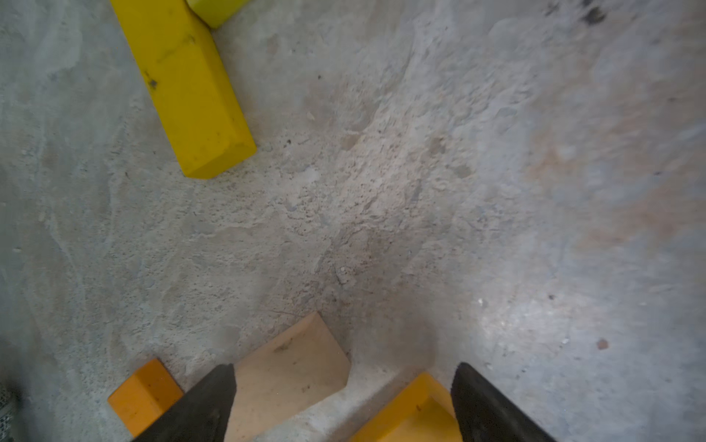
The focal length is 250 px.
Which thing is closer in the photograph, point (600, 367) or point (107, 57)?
point (600, 367)

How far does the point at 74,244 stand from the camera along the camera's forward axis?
0.450ft

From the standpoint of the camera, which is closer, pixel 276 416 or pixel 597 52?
pixel 597 52

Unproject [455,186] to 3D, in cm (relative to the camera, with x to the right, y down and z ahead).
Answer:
(4.3, -1.6, 9.5)

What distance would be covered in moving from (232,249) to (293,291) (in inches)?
1.37

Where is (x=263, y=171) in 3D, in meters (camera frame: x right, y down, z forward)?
(-0.035, -0.025, 0.109)

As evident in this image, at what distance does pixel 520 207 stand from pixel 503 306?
0.037 m

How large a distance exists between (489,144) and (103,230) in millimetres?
189

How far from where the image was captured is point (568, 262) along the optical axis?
0.091m

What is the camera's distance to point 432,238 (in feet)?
0.326

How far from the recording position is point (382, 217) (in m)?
0.102

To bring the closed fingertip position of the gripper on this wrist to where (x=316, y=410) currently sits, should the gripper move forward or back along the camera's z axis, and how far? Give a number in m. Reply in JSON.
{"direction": "forward", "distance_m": 0.026}

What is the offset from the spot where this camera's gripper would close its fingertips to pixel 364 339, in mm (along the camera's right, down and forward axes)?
(10, -5, 16)

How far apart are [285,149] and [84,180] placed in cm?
11.4

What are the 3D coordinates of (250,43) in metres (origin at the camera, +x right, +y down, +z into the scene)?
(-0.038, -0.073, 0.102)

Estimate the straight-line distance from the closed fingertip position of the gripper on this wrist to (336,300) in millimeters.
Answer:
27

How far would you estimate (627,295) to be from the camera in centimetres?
8.9

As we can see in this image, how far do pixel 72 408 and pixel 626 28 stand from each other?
323mm

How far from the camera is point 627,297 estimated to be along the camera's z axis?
0.292ft

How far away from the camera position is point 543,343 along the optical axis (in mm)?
97

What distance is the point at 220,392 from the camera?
82mm

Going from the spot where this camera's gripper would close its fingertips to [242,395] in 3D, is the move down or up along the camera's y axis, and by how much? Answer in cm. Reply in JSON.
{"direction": "down", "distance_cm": 2.0}

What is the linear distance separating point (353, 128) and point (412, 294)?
68 millimetres

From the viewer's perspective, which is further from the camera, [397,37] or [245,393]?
[245,393]

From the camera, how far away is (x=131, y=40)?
3.85 inches
